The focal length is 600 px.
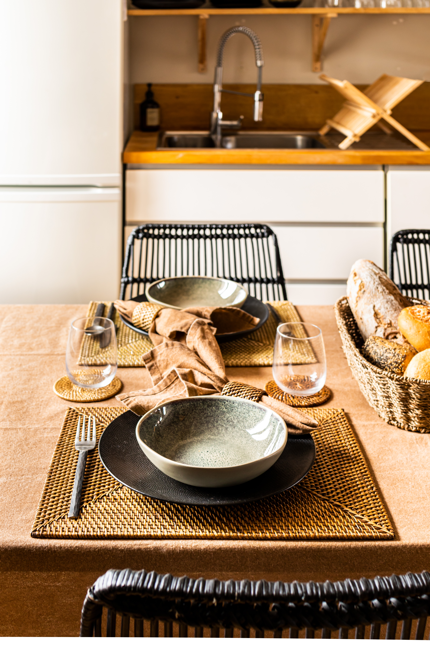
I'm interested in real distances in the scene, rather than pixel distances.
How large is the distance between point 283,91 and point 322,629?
2.83 meters

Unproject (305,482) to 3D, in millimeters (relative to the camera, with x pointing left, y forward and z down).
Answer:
(-110, 731, 195)

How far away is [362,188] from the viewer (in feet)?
7.93

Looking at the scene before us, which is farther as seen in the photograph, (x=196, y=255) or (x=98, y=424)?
(x=196, y=255)

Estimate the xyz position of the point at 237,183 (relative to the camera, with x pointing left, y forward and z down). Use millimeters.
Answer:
(-90, 2395, -554)

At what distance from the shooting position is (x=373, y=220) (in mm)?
2447

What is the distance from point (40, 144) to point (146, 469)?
1.89m

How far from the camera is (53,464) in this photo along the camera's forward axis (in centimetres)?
76

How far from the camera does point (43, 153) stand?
2309mm

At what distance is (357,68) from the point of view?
9.64ft

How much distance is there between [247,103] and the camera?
2945mm

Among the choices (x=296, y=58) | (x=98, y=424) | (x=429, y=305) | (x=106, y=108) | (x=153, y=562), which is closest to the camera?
(x=153, y=562)

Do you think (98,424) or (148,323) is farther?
(148,323)

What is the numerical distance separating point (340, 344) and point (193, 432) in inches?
18.3

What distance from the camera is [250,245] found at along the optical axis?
2400 millimetres

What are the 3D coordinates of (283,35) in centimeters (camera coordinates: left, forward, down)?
(-33, 288, -138)

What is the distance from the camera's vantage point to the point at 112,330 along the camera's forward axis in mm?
922

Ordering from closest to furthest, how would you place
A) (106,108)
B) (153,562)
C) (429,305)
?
(153,562) < (429,305) < (106,108)

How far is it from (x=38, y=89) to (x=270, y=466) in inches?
79.2

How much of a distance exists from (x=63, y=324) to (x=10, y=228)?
1290 mm

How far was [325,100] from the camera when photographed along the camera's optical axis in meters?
2.95

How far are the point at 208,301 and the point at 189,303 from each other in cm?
4

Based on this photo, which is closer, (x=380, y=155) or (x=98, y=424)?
(x=98, y=424)
